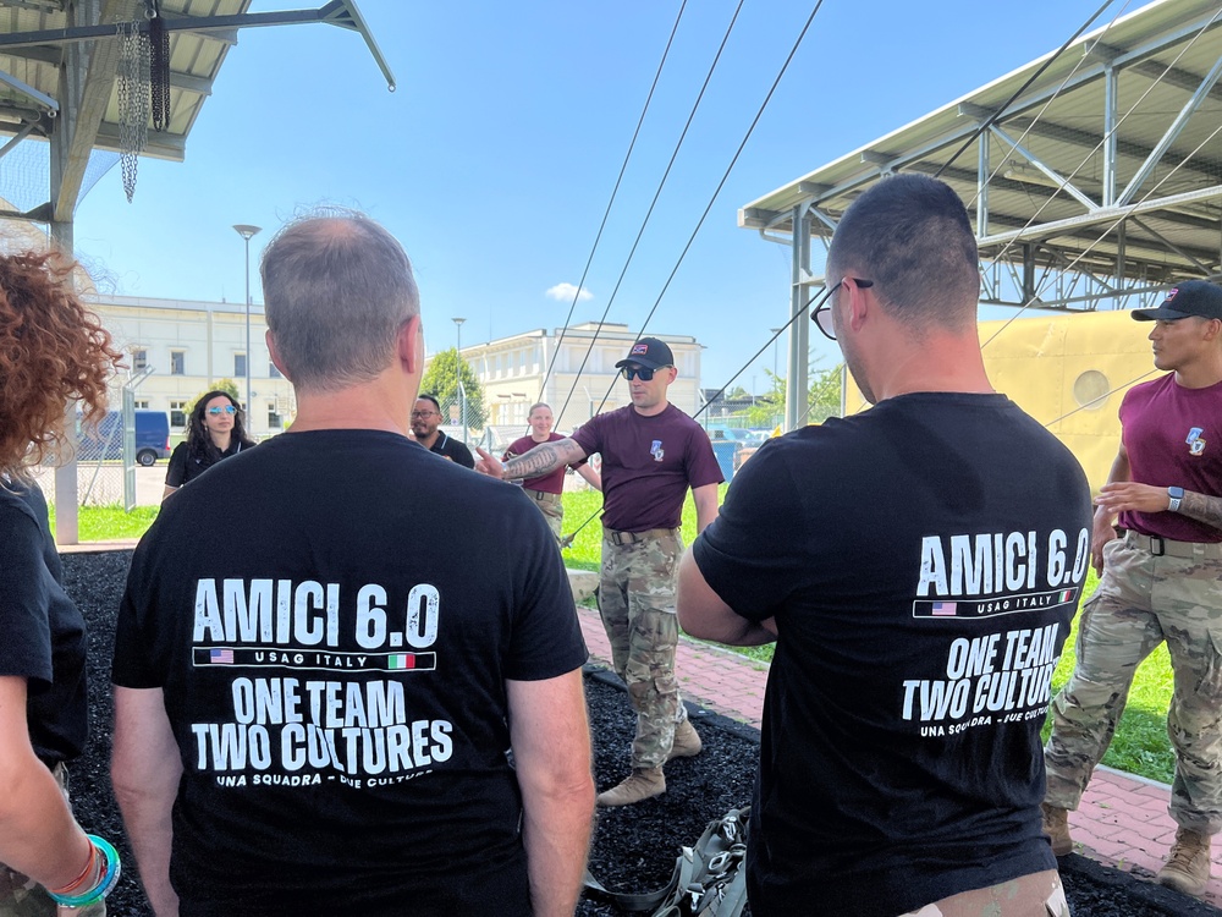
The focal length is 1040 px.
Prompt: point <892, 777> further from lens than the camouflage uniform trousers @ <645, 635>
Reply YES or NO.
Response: NO

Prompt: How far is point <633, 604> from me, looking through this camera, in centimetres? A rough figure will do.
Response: I'd say 405 centimetres.

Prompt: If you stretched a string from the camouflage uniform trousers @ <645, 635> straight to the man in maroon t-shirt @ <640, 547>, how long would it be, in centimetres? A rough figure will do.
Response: Best guess: 34 centimetres.

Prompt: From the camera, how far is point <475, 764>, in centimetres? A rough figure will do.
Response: Around 199 centimetres.

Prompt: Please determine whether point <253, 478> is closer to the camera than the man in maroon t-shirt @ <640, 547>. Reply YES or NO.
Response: YES

